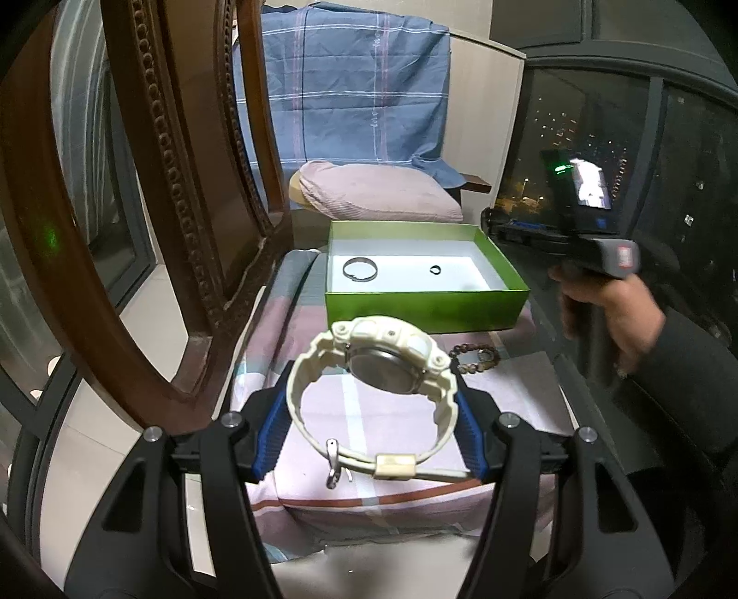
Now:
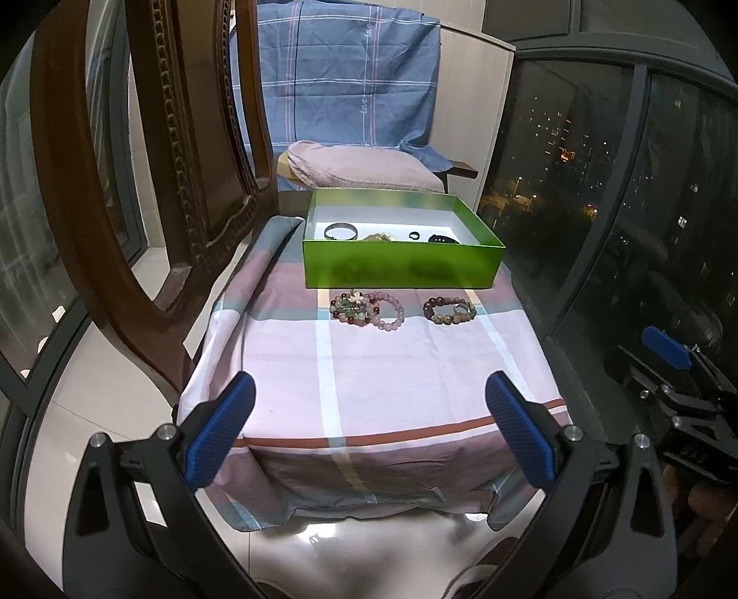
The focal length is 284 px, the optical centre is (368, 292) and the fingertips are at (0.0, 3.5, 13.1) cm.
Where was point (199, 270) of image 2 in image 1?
[220, 337]
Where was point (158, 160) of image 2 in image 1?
[164, 227]
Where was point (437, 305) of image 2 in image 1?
[461, 352]
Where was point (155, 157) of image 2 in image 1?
[159, 223]
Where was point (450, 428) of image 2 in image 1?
[475, 482]
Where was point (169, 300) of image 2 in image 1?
[191, 378]
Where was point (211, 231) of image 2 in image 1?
[228, 290]
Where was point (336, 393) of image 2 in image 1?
[366, 451]
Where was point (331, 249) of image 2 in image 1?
[353, 299]
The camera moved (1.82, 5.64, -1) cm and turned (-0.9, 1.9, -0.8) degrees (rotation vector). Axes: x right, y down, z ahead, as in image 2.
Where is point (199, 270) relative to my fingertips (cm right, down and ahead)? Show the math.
Same point in image 1: (220, 337)
Lens distortion: too large to triangulate
Depth by eye ≈ 23.6 cm
Right of the camera ≈ -16.1 cm
Down from the camera ≈ -2.1 cm
Offset = (right, down, depth) − fingertips = (-16.1, -2.1, 23.6) − (0.0, 3.5, 13.1) = (-16.1, -5.6, 10.5) cm
Between the fingers? no
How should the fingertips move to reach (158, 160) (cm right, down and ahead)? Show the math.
Same point in image 1: (164, 227)
Lens distortion: too large to triangulate
Depth by eye ≈ 17.4 cm
Right of the camera ≈ -18.1 cm
Down from the camera ≈ -11.4 cm
Offset = (right, down, depth) − fingertips = (-18.1, -11.4, 17.4) − (0.0, 3.5, 13.1) = (-18.1, -14.9, 4.3) cm
Between the fingers? no
